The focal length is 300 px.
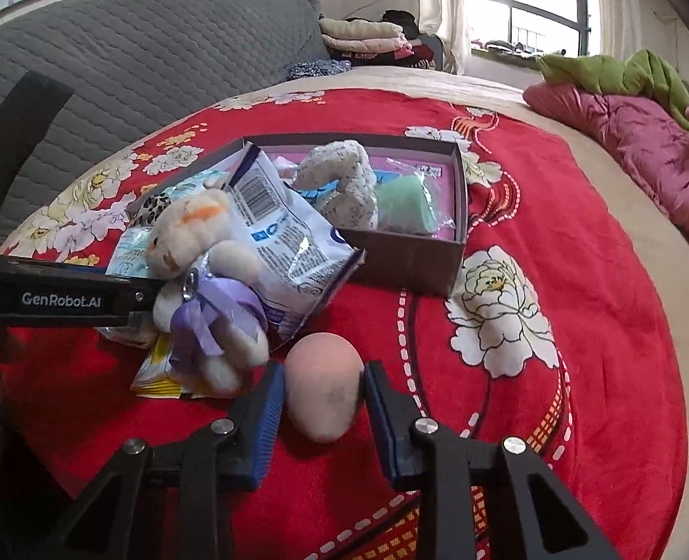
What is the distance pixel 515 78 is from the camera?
1.904 m

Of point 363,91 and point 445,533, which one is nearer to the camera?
point 445,533

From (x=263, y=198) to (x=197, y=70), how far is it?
3.132ft

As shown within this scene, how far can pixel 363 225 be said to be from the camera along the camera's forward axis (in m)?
0.184

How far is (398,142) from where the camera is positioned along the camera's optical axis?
1.119 feet

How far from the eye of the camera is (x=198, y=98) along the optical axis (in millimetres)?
762

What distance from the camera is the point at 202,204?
0.129 meters

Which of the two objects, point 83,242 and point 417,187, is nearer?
point 417,187

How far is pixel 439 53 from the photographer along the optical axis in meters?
1.873

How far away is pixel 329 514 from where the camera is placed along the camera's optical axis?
9.3 centimetres

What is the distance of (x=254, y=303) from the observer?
12.7 centimetres

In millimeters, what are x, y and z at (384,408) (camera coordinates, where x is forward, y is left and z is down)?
(86, -13, 39)

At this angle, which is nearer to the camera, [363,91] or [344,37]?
[363,91]

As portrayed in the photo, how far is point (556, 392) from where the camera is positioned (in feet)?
0.348

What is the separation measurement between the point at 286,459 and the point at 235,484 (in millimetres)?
62

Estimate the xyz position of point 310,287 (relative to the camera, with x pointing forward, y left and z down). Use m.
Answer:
(0.139, 0.016, 0.004)

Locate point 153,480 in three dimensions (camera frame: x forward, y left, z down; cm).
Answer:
(5.2, 4.8, 5.1)

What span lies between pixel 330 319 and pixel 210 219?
0.086 m

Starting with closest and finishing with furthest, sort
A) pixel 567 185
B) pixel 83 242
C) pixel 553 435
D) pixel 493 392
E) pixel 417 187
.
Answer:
pixel 553 435, pixel 493 392, pixel 417 187, pixel 83 242, pixel 567 185

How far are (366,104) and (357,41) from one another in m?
1.413

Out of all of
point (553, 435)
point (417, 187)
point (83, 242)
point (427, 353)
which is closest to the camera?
point (553, 435)

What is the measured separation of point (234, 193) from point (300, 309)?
0.083 metres

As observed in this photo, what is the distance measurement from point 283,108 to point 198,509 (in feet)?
2.178
